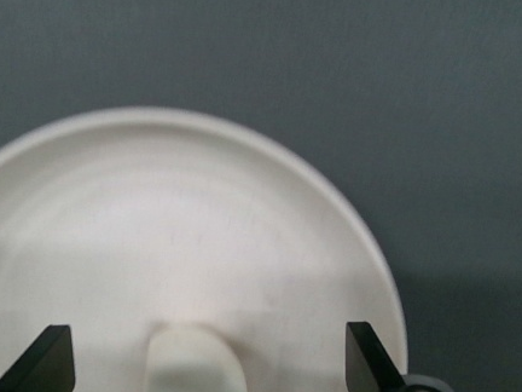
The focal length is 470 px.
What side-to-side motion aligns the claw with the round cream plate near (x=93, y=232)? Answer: 5.2 cm to the left
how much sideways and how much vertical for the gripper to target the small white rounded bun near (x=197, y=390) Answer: 0.8 cm to the left; 3.2 cm down
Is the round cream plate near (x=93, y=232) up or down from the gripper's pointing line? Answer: up
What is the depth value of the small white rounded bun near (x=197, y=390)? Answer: around 19.9 cm
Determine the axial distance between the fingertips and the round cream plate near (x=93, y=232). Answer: around 3.6 cm
